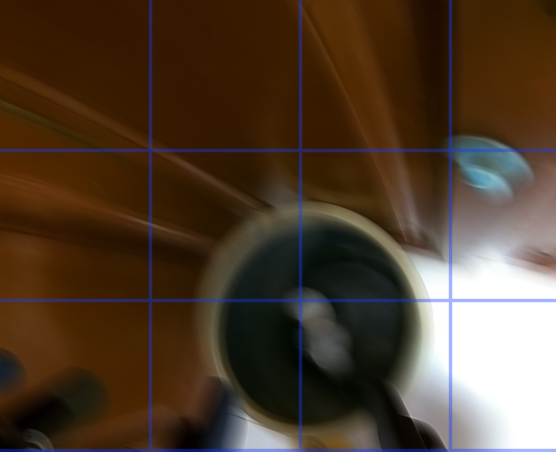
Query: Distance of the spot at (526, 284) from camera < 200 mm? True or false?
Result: false
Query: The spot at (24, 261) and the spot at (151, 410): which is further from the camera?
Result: spot at (151, 410)
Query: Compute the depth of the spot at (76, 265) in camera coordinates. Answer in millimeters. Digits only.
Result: 331
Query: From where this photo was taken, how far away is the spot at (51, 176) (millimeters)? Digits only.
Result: 285
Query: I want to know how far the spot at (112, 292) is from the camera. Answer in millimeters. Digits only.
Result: 379
